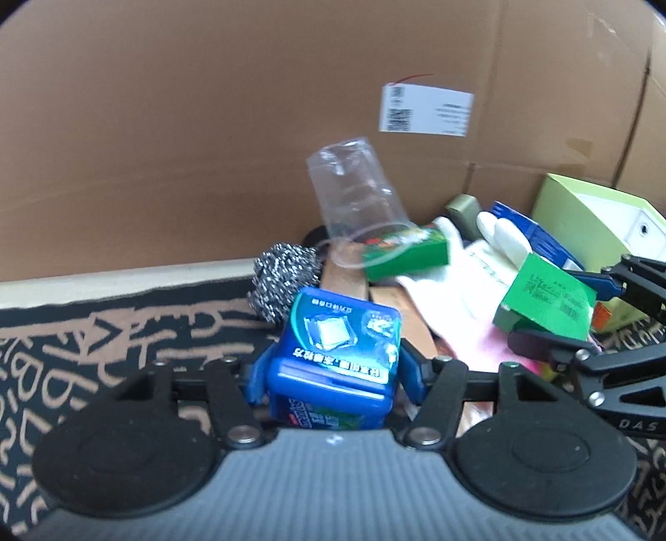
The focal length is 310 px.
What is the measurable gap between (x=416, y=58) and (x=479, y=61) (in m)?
0.064

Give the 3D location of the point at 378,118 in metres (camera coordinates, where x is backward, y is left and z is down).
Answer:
(-0.230, -0.036, -0.122)

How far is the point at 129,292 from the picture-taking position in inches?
8.39

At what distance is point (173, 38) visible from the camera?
0.152 m

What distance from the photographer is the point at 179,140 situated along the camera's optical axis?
204 millimetres

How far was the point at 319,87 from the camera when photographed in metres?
0.204

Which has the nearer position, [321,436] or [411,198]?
[321,436]

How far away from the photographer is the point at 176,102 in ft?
0.606

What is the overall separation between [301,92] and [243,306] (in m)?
0.164

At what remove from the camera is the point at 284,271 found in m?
0.204

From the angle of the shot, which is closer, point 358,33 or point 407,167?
point 358,33

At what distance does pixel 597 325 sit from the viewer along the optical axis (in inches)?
8.49

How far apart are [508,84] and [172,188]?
31.9 cm

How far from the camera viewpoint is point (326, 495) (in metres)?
0.044

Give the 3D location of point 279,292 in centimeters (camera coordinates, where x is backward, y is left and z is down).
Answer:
(-20.1, 3.5, 1.5)

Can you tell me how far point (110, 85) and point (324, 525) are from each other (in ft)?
0.891

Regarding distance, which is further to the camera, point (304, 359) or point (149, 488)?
point (304, 359)
